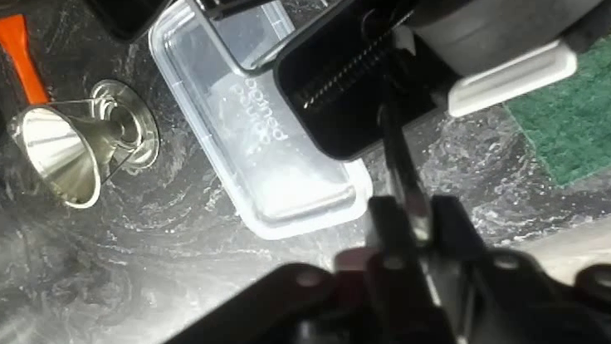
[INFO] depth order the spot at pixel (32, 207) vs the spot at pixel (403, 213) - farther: The spot at pixel (32, 207).
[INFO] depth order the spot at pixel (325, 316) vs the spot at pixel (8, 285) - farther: The spot at pixel (8, 285).
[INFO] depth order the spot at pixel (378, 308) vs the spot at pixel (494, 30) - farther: The spot at pixel (494, 30).
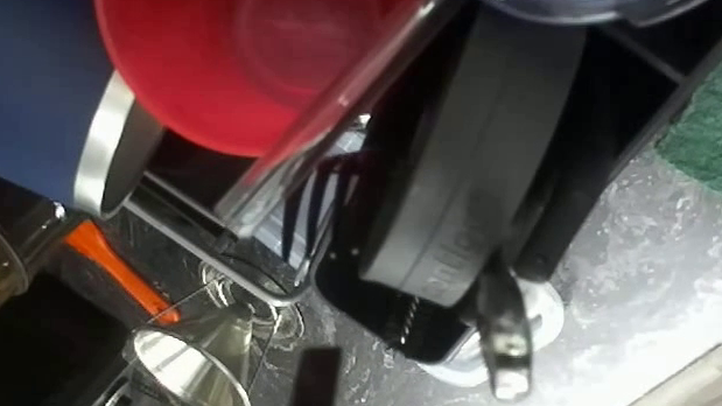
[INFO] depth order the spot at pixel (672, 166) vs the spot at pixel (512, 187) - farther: The spot at pixel (672, 166).
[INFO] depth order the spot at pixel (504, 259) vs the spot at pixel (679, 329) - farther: The spot at pixel (679, 329).
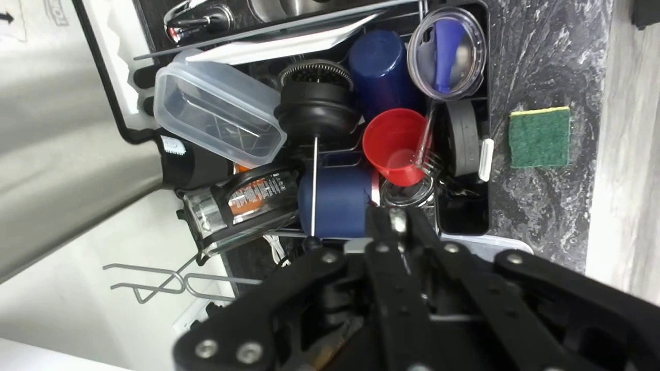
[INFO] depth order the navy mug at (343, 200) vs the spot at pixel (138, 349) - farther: The spot at pixel (138, 349).
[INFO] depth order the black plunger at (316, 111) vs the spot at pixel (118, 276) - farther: The spot at pixel (118, 276).
